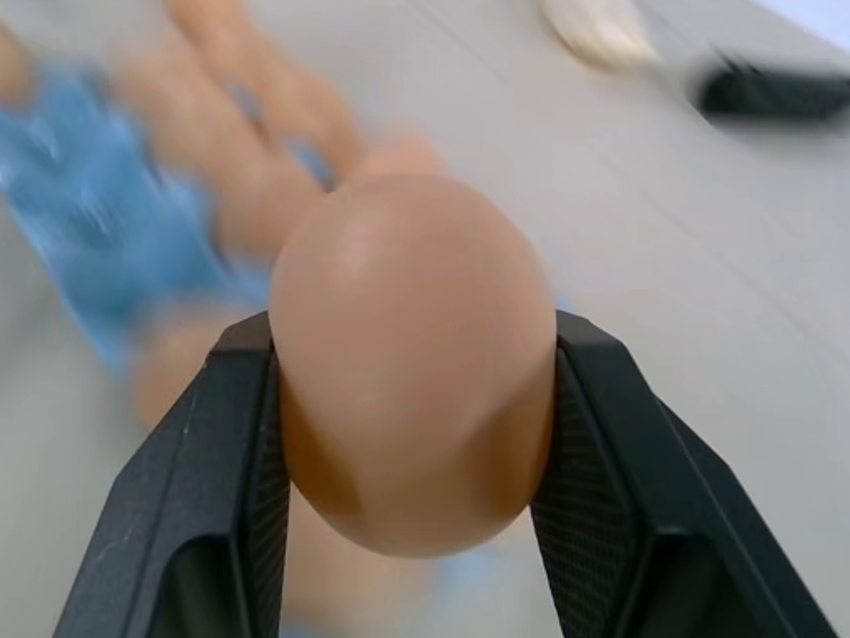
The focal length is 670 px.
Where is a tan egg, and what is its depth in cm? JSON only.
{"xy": [411, 313], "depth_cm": 7.2}
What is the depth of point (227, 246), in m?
0.218
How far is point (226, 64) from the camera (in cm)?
27.9
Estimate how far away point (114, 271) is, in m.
0.211
